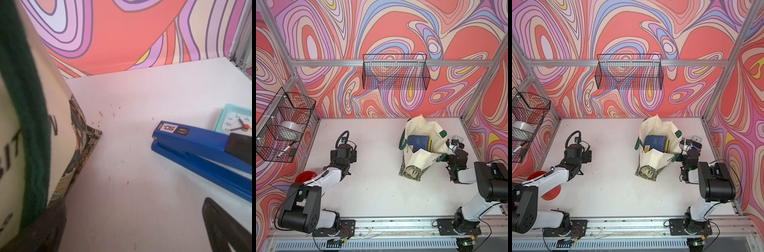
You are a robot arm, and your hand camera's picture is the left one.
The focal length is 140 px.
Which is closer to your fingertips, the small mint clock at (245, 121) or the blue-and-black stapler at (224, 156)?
the blue-and-black stapler
